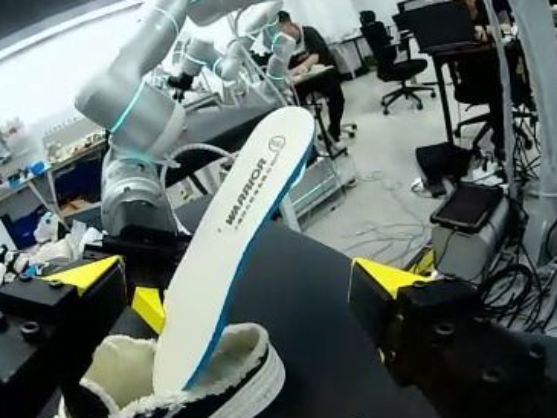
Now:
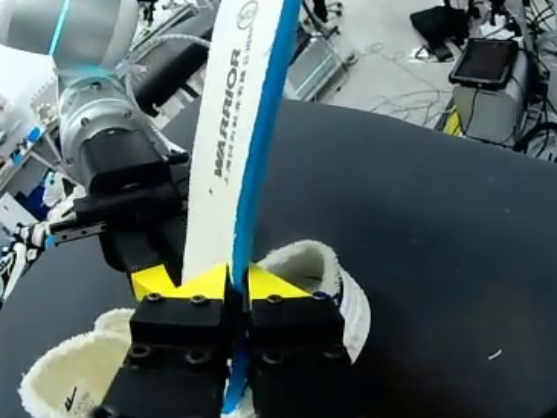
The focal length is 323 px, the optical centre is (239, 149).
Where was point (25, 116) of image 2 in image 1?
[34, 147]
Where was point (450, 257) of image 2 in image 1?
[346, 356]
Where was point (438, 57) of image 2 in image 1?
[433, 192]
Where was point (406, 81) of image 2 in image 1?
[397, 212]
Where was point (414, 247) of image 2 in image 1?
[323, 346]
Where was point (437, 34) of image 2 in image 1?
[436, 171]
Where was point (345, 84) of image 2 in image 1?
[340, 205]
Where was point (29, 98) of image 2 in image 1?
[43, 132]
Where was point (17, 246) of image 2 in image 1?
out of view
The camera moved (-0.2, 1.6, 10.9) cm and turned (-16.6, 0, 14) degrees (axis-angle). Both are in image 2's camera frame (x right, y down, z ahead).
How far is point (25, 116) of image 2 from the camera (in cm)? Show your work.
Match in image 1: (34, 147)
Lens distortion: too large to triangulate
Depth ≈ 381.0 cm
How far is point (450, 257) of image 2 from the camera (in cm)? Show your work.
Match in image 1: (346, 356)
Lens distortion: too large to triangulate
Depth ≈ 15.6 cm
